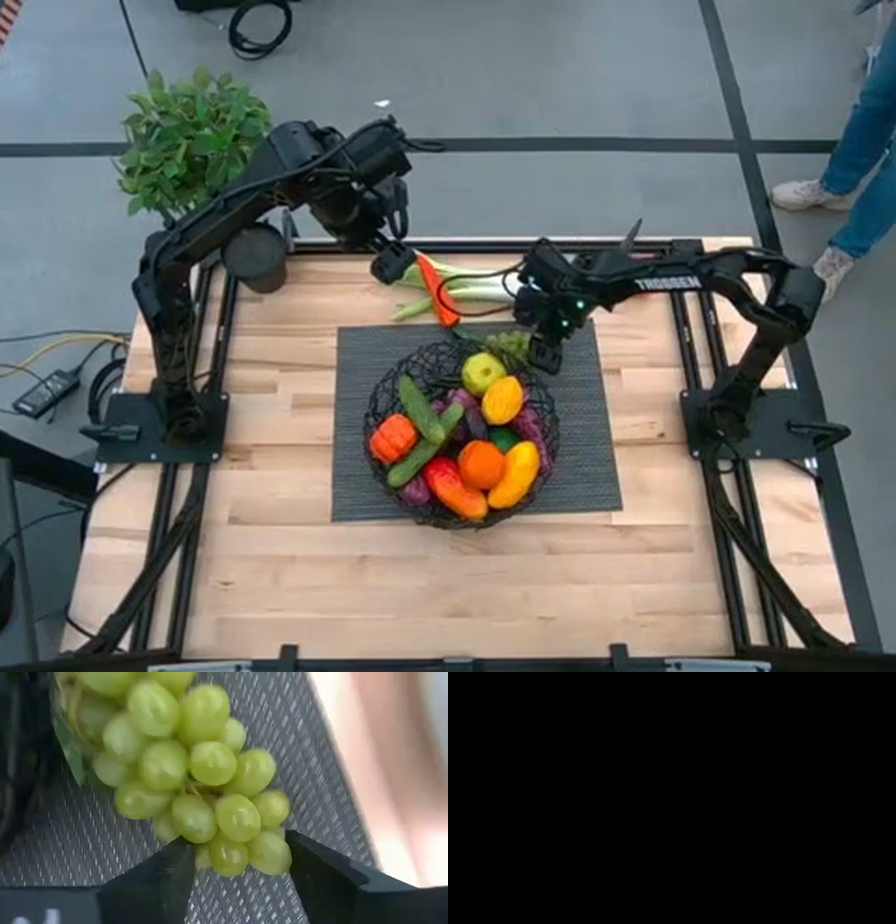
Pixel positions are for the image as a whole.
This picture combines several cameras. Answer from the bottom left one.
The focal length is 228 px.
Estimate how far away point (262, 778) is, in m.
0.091
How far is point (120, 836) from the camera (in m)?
0.143
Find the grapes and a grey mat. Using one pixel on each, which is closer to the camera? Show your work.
Grapes: at (197, 777), depth ≈ 8.5 cm
Grey mat: at (280, 735), depth ≈ 12.6 cm
Comparison: 8.5 < 12.6
Answer: grapes
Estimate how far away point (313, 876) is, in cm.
8.1
